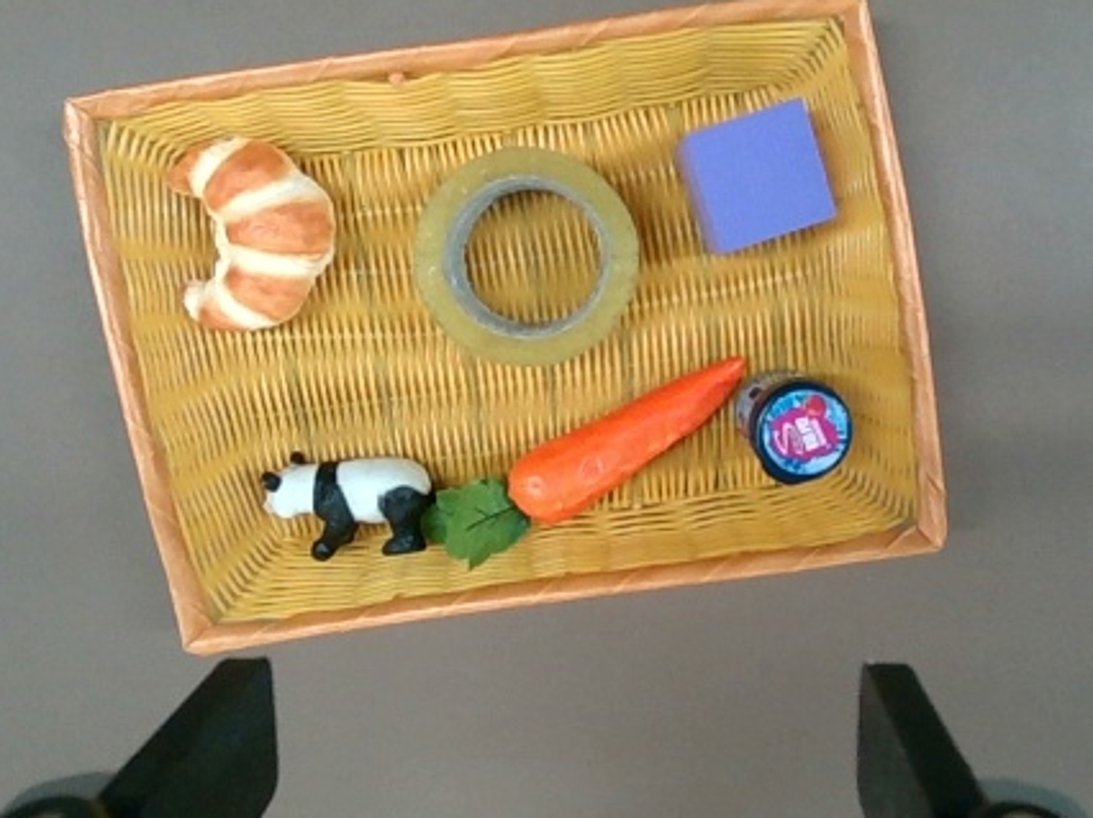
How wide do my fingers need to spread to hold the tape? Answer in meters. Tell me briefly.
Probably around 0.11 meters.
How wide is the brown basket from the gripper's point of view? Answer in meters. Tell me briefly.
Looks like 0.28 meters.
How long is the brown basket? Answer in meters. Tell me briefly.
around 0.40 meters
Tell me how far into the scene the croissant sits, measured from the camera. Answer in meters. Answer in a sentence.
I'd say 0.49 meters.
